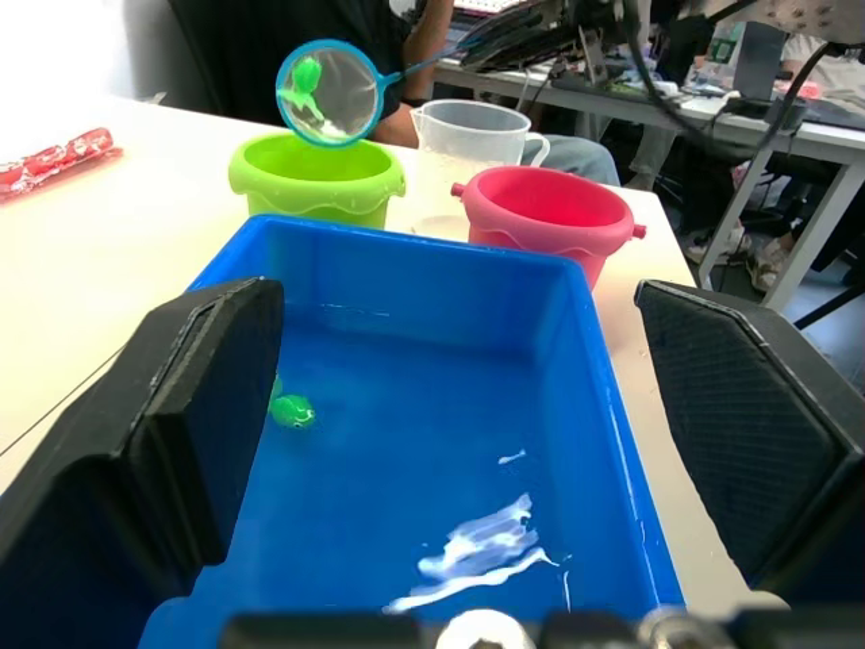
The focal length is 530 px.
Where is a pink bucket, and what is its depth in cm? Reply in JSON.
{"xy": [550, 226], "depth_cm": 32.7}
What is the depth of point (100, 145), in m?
0.555
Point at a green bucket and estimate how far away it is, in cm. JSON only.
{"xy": [295, 162], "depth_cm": 40.9}
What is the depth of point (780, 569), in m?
0.064
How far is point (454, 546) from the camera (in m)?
0.229
